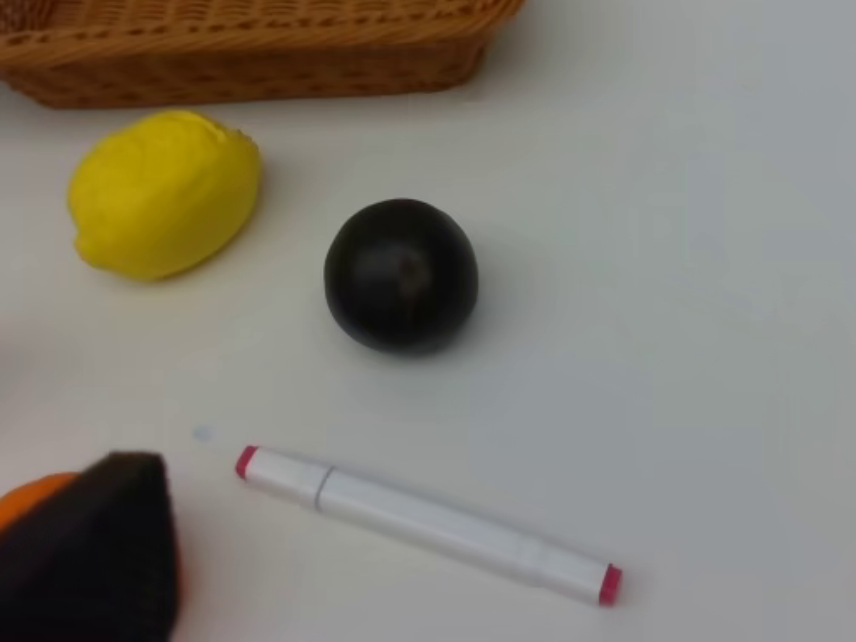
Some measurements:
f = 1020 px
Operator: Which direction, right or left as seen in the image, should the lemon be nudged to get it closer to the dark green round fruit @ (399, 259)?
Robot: Right.
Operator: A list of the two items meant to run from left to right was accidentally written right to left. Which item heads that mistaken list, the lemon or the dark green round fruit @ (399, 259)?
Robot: The dark green round fruit.
